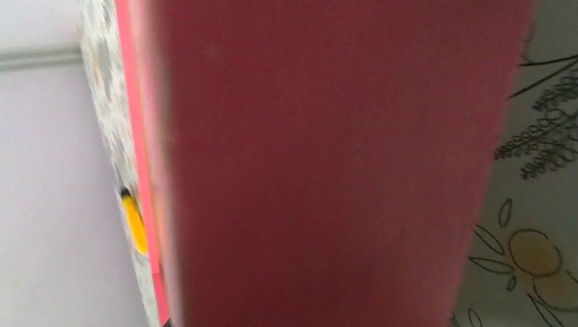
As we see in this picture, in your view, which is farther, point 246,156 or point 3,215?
point 3,215

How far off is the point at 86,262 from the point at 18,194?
17.2 centimetres

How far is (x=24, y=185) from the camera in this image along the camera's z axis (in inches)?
28.19

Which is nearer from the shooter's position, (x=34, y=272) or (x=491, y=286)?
(x=491, y=286)

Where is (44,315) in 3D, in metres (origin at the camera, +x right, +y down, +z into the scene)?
(-0.420, 0.262, 0.678)

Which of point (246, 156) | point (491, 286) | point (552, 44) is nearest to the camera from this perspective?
point (246, 156)

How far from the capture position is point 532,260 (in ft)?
0.29

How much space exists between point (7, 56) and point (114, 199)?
341 mm

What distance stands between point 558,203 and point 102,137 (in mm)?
781

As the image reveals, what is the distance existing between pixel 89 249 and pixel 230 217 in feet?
2.59

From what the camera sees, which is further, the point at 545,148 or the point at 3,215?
the point at 3,215

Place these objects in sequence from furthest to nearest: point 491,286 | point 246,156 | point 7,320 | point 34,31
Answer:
point 34,31 → point 7,320 → point 491,286 → point 246,156

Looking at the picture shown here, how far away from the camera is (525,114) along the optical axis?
0.273 feet

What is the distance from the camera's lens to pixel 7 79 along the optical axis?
2.460 feet

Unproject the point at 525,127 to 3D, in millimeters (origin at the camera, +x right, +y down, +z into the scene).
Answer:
(45, -7, 84)

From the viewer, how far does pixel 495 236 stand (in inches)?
3.72

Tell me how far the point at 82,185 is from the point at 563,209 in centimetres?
81.1

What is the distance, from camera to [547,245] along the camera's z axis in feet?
0.28

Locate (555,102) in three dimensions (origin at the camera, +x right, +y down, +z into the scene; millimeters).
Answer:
(47, -11, 79)

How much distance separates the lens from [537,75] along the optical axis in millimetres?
80

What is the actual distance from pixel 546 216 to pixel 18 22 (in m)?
0.85

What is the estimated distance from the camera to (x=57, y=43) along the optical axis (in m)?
0.79

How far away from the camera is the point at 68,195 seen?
2.441ft
